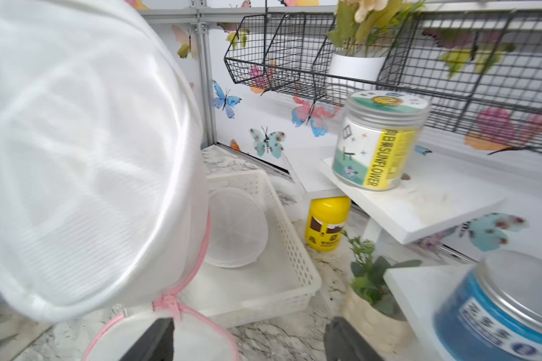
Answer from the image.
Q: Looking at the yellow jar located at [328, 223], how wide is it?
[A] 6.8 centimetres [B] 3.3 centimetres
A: [A] 6.8 centimetres
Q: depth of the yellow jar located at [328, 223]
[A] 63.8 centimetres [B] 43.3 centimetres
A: [B] 43.3 centimetres
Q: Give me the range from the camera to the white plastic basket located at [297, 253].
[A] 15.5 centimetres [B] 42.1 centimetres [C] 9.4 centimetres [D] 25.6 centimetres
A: [B] 42.1 centimetres
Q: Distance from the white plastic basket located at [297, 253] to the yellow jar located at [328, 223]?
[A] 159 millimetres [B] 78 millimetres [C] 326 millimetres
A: [B] 78 millimetres
